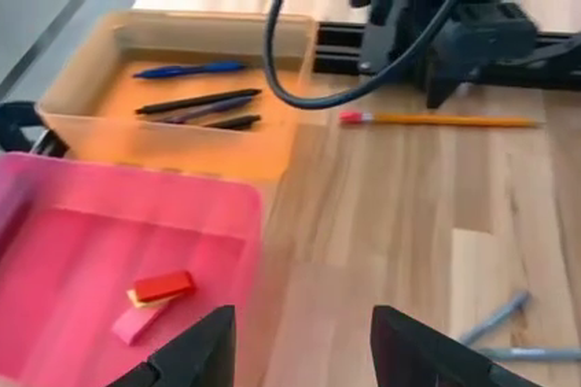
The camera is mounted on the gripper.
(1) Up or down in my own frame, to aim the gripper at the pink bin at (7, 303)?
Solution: down
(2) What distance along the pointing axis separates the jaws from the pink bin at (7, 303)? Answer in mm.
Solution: 253 mm
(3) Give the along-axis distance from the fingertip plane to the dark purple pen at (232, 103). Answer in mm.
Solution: 426 mm
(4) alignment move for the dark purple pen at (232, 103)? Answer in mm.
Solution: left: 54 mm, up: 41 mm
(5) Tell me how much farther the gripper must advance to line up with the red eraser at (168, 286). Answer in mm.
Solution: 235 mm
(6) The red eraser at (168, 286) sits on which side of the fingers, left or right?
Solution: left
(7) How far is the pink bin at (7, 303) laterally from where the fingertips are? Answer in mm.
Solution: left: 243 mm
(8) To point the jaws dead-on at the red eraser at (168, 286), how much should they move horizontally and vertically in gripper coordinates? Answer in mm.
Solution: left: 95 mm, down: 96 mm
